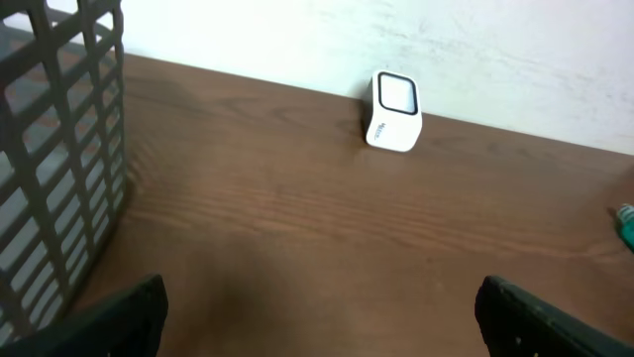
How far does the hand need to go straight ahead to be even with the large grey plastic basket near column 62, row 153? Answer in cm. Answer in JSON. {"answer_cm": 10.6}
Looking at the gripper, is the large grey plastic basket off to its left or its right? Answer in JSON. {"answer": "left"}
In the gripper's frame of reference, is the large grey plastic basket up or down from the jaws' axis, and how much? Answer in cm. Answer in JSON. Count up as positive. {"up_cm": 0.3}
